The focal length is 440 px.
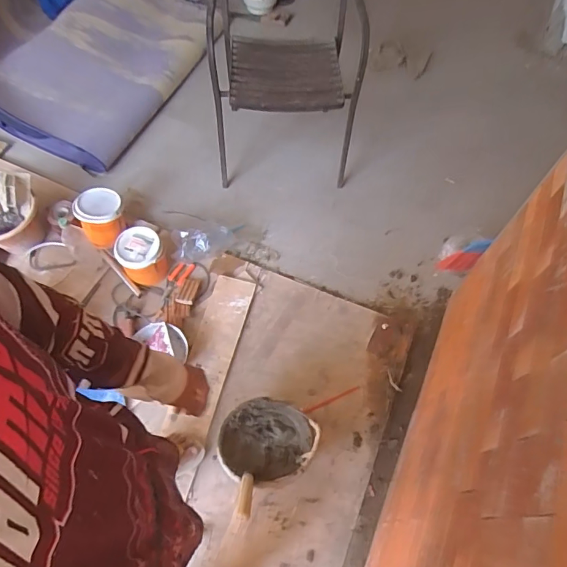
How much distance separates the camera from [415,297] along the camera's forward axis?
158.4 centimetres

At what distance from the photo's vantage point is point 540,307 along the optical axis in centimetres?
79.3

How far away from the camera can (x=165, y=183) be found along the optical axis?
1850 mm

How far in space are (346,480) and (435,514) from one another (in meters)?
0.49

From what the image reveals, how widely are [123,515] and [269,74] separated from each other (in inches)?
55.30

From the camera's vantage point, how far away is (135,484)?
401 millimetres

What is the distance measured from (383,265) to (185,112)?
1.04 metres

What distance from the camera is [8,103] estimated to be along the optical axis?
1764mm

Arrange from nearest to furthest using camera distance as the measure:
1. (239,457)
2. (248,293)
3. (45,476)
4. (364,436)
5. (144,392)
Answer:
(45,476) < (144,392) < (239,457) < (364,436) < (248,293)

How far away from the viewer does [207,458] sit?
1.32 meters

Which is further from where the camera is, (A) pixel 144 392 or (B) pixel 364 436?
(B) pixel 364 436

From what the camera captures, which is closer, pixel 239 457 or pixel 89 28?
pixel 239 457

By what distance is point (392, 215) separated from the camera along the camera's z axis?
6.108 feet

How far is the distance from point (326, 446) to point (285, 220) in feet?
2.88

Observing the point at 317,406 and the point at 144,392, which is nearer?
the point at 144,392

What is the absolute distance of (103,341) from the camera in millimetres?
545

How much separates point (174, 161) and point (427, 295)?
3.799ft

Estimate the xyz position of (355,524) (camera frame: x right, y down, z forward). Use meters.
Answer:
(0.208, 0.698, 1.278)

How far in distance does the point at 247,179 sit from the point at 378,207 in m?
0.55

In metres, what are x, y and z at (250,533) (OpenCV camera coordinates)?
(-0.092, 0.702, 1.239)

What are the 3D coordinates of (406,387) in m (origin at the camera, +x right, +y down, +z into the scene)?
(0.401, 0.337, 1.435)

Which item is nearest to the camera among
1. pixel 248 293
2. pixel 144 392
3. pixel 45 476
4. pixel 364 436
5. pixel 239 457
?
pixel 45 476

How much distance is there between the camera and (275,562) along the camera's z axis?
121.3 cm
